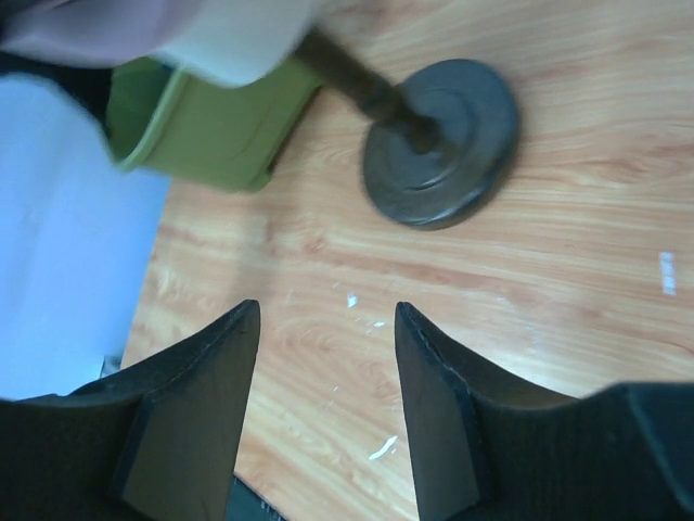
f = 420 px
Query: Am I right that the surface at 612,214 is closer to the camera than the surface at 329,389, or not?
Result: Yes.
Query: I'd like the distance from the camera to the surface at 204,66.
Result: 21.5cm.
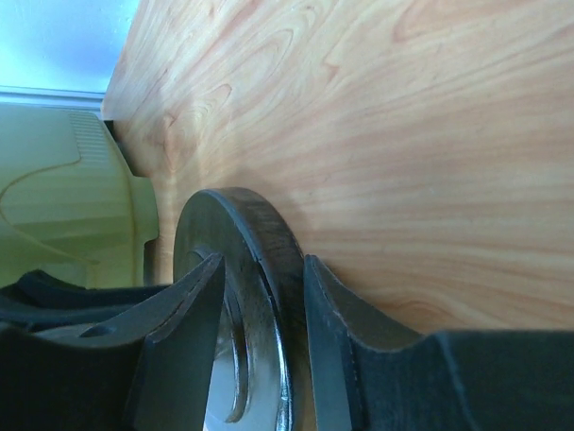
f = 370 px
Query: Am I right that the surface at 257,14 is closer to the camera than the surface at 341,422, or not?
Result: No.
Query: I'd like the distance from the camera to the surface at 36,217.
Result: 31.0cm.
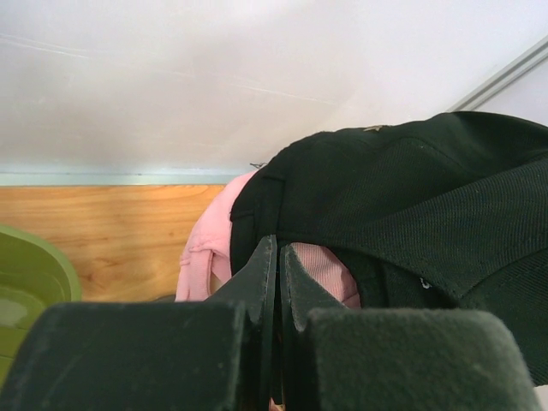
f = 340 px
Query: Am I right that the surface at 369,143 is closer to the camera than the surface at 16,88, or not?
Result: Yes.
Query: I'd like the distance from the camera to the surface at 350,217.
Result: 14.7cm.
